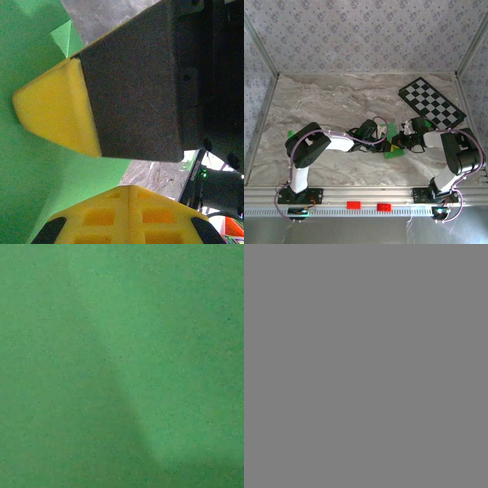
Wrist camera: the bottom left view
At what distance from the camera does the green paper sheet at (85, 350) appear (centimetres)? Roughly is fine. About 7 centimetres
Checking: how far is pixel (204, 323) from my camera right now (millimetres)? About 57 millimetres
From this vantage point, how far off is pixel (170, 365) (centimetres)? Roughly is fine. About 6 centimetres
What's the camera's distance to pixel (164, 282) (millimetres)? About 60 millimetres
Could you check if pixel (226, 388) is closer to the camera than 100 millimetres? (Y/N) Y
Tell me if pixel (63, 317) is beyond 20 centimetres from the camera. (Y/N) N
